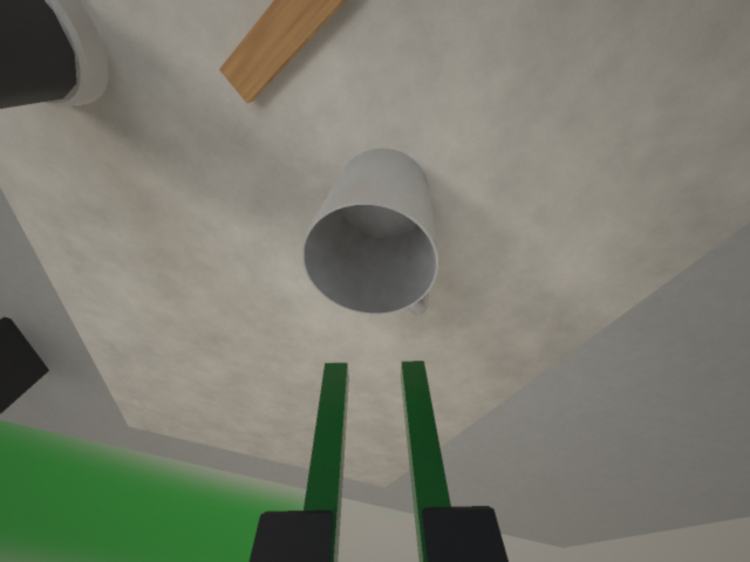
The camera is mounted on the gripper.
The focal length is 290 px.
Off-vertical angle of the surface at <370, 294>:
0°
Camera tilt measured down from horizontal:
50°
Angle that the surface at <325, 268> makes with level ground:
90°
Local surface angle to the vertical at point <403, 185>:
0°
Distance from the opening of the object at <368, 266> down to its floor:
4.0 inches
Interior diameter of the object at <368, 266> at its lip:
3.2 inches
